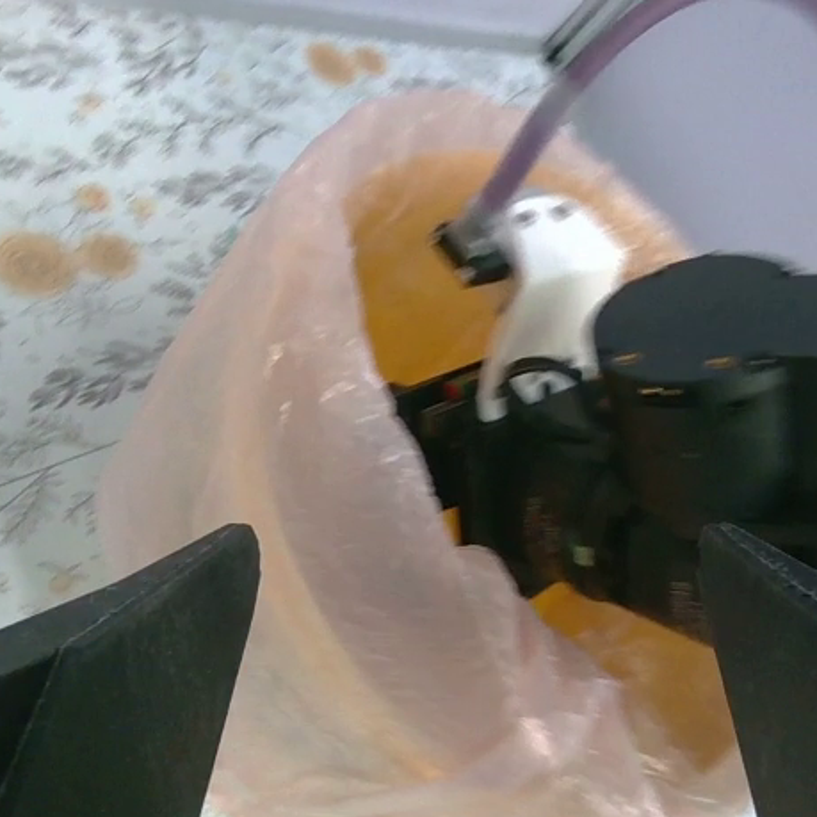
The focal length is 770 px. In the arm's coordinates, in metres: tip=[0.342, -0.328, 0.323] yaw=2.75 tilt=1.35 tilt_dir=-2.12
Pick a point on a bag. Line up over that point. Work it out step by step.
Bag: at (323, 534)
Spot straight below the gripper: (134, 682)
Error right in the picture ≈ -0.009 m, ignoring height (the point only appears right of the landing spot because of the viewpoint)
Error up in the picture ≈ 0.012 m
Picture right, in the arm's axes = (cos(yaw), sin(yaw)) = (cos(2.75), sin(2.75)) = (-0.924, 0.382)
Picture up, in the arm's axes = (-sin(yaw), cos(yaw)) = (-0.382, -0.924)
Move = error right * picture right + error up * picture up = -0.009 * (-0.924, 0.382) + 0.012 * (-0.382, -0.924) = (0.004, -0.015) m
Goal = tip + move = (0.342, -0.328) + (0.004, -0.015) = (0.346, -0.343) m
Length of the move = sqrt(0.004^2 + (-0.015)^2) = 0.016 m
Lined up before the move (within 0.02 m)? 0.016 < 0.02, so yes
